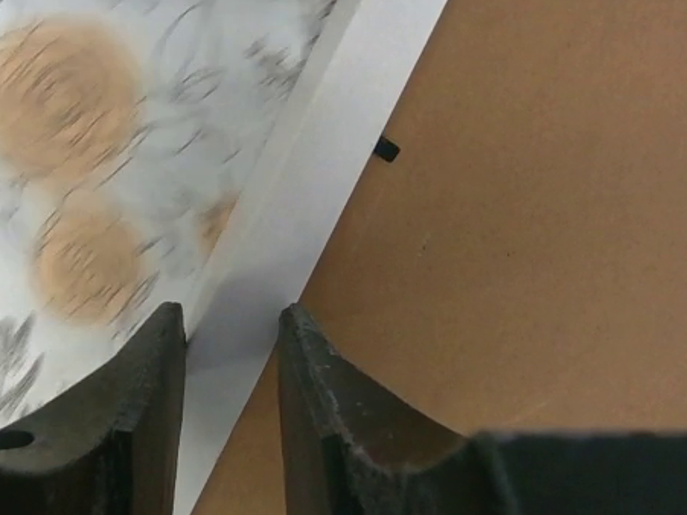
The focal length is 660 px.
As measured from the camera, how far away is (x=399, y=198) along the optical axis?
0.564 ft

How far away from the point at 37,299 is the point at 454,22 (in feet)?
0.41

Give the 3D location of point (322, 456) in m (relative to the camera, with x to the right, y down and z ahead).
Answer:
(-0.003, 0.021, 0.072)

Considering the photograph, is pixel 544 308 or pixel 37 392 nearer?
pixel 37 392

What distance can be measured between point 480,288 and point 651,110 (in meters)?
0.07

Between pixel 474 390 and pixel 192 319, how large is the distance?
0.257 feet

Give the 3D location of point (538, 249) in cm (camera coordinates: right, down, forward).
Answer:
(5.0, -0.2, 18.5)

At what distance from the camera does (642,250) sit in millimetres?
195

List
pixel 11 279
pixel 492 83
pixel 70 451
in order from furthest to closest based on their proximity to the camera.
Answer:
pixel 492 83
pixel 11 279
pixel 70 451

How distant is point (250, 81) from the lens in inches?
6.40

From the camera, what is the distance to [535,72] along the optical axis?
0.18m

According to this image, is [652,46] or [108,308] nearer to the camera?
[108,308]

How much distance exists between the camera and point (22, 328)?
15.2 cm

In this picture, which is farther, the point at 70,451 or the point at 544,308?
the point at 544,308

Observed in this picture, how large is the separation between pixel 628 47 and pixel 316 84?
8.7 centimetres

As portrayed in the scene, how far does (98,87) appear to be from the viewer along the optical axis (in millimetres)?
150

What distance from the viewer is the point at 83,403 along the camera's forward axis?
0.09 m

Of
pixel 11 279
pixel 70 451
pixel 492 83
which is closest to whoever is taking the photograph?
pixel 70 451

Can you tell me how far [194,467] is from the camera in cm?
15.8

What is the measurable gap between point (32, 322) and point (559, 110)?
14.6 centimetres

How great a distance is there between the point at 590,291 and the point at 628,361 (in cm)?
2.4

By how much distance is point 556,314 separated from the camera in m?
0.19

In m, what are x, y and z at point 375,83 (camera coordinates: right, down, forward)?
(0.007, -0.042, 0.161)
